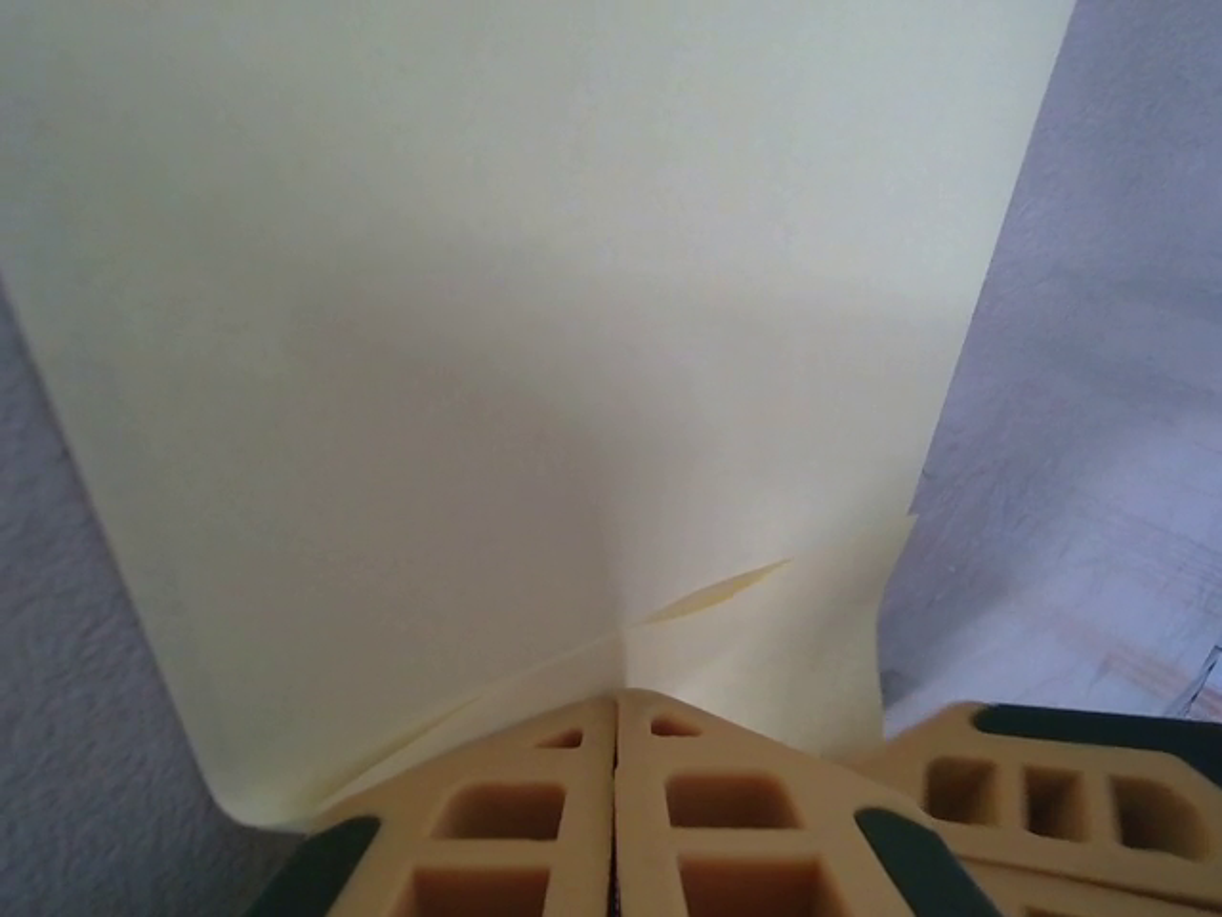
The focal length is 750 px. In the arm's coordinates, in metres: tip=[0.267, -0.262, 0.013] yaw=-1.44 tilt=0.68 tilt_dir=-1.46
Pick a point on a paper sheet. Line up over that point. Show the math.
Paper sheet: pixel (468, 329)
Spot straight below the gripper: (608, 724)
Offset right in the image ~ -0.016 m
Offset up in the image ~ 0.056 m
Image right, in the arm's axes = (cos(yaw), sin(yaw)) = (cos(-1.44), sin(-1.44)) = (0.130, -0.991)
Image up, in the arm's axes = (-sin(yaw), cos(yaw)) = (0.991, 0.130)
Move = offset right * image right + offset up * image up = -0.016 * (0.130, -0.991) + 0.056 * (0.991, 0.130) = (0.053, 0.023) m
Target = tip + move = (0.267, -0.262) + (0.053, 0.023) = (0.320, -0.239) m
Distance to move = sqrt(0.053**2 + 0.023**2) = 0.058 m
Lined up before moving (within 0.02 m)? 0.058 >= 0.02, so no
